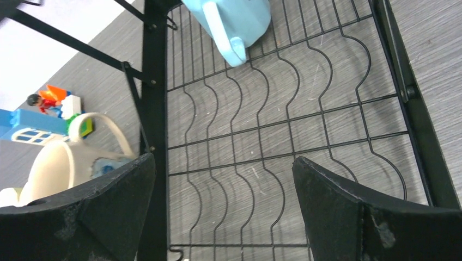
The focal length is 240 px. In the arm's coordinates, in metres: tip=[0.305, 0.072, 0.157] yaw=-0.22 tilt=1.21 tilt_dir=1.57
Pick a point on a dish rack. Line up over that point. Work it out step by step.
Dish rack: pixel (320, 101)
Where the gripper would land: (287, 178)
Offset right in the image: about 0.045 m
Offset up in the image: about 0.084 m
Image right, in the arm's axes = (cos(yaw), sin(yaw)) = (cos(-0.22), sin(-0.22)) = (0.976, -0.218)
Image up, in the arm's axes = (-sin(yaw), cos(yaw)) = (0.218, 0.976)
Move = offset right * image right + offset up * image up = 0.045 * (0.976, -0.218) + 0.084 * (0.218, 0.976) = (0.062, 0.072) m
Goal = tip + move = (0.305, 0.072) + (0.062, 0.072) = (0.367, 0.144) m
Distance to move = sqrt(0.062^2 + 0.072^2) = 0.095 m
Lined up to begin with (within 0.02 m)? 0.095 >= 0.02, so no
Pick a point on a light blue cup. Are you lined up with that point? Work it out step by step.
Light blue cup: pixel (235, 20)
Where the gripper would land: (287, 178)
Offset right in the image: about -0.023 m
Offset up in the image: about 0.166 m
Image right, in the arm's axes = (cos(yaw), sin(yaw)) = (cos(-0.22), sin(-0.22)) = (0.976, -0.218)
Image up, in the arm's axes = (-sin(yaw), cos(yaw)) = (0.218, 0.976)
Move = offset right * image right + offset up * image up = -0.023 * (0.976, -0.218) + 0.166 * (0.218, 0.976) = (0.014, 0.167) m
Goal = tip + move = (0.305, 0.072) + (0.014, 0.167) = (0.319, 0.239) m
Distance to move = sqrt(0.014^2 + 0.167^2) = 0.168 m
Lined up (within 0.02 m)? 0.168 >= 0.02, so no
